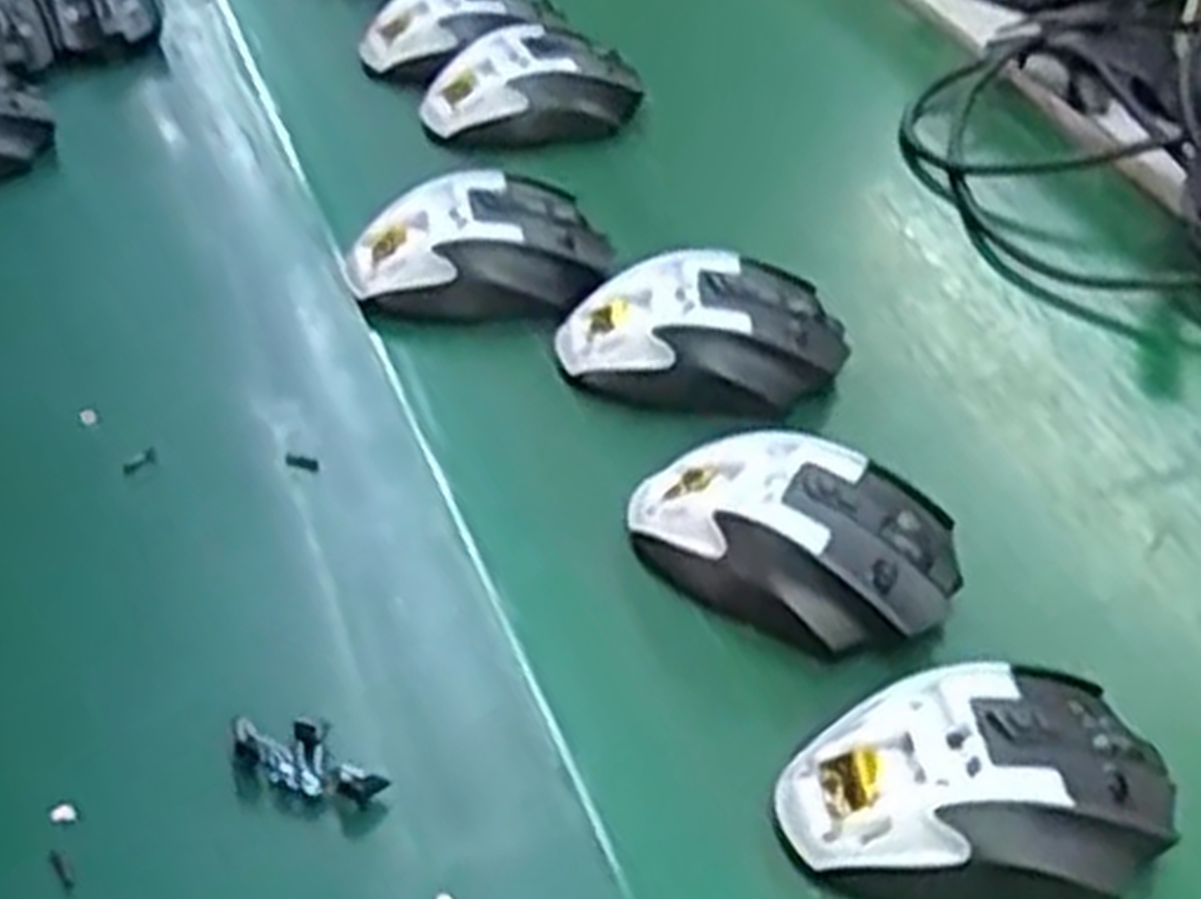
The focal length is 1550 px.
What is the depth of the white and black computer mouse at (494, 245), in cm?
69.7
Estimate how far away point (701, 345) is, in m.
0.629
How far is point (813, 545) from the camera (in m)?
0.532
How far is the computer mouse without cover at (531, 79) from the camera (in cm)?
82.4
